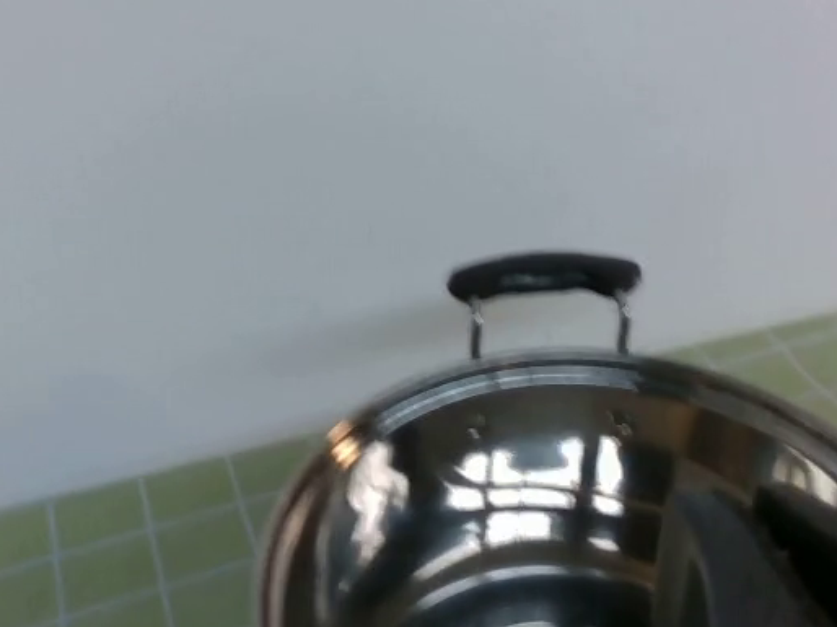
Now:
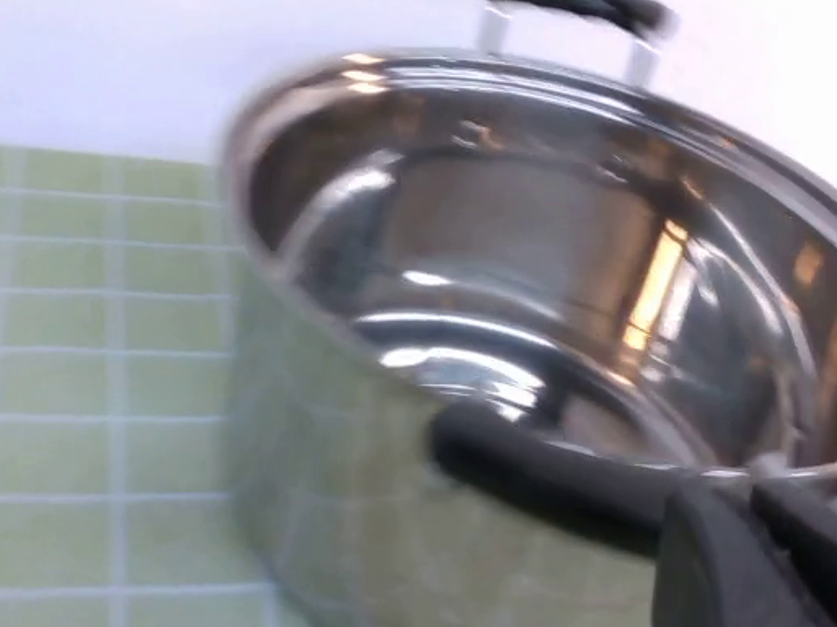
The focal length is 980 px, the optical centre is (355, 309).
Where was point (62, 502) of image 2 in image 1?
out of view
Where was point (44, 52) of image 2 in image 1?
[42, 373]
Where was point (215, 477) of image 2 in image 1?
out of view
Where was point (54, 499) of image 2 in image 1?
out of view
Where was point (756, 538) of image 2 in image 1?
on the gripper
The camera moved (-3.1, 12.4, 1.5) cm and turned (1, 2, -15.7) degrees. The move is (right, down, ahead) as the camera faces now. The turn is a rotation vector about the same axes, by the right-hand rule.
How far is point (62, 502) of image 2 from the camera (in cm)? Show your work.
Same point in image 1: out of view, so can't triangulate
Depth ≈ 36.3 cm
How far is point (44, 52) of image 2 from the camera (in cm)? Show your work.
Same point in image 1: (42, 373)
Lens distortion: small
Corrected for the turn = (42, 373) rotated by (-1, -2, 15.7) degrees = (-4, 298)
Disparity in y = 298 - 52 = 246 px
Pixels from centre = 298 - 309 = -11 px
Depth = (focal length · move down - pixels from centre · move ahead) / disparity = (980 · 12.4 - (-11) · 1.5) / 246 = (12152 - (-16.5)) / 246 = 12168.5 / 246 = 49.5 cm
